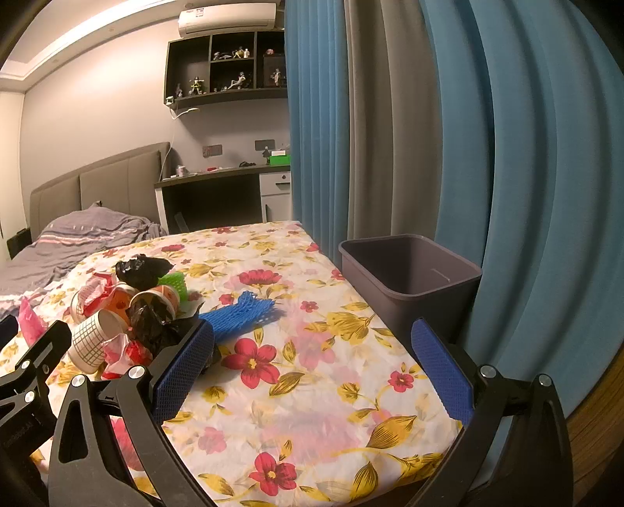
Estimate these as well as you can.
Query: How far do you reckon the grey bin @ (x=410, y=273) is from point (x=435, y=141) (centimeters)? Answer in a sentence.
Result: From the grey bin @ (x=410, y=273) to point (x=435, y=141) it is 33.0 cm.
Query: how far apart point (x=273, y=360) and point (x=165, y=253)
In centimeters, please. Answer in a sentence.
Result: The straight-line distance between point (x=273, y=360) and point (x=165, y=253) is 50.4 cm.
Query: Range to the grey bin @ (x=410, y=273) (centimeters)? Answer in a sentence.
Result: The grey bin @ (x=410, y=273) appears at a camera distance of 57.9 cm.
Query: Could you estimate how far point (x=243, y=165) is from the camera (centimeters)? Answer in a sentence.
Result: The depth of point (x=243, y=165) is 190.5 cm.
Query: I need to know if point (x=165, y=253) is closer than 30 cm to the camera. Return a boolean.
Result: False
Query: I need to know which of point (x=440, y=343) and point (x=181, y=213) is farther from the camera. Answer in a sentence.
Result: For point (x=440, y=343) versus point (x=181, y=213), the deeper object is point (x=181, y=213).
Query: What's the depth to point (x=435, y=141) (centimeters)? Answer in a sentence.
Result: The depth of point (x=435, y=141) is 44.5 cm.
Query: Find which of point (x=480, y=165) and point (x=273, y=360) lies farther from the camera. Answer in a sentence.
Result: Seen from the camera, of point (x=480, y=165) and point (x=273, y=360) the further one is point (x=480, y=165).
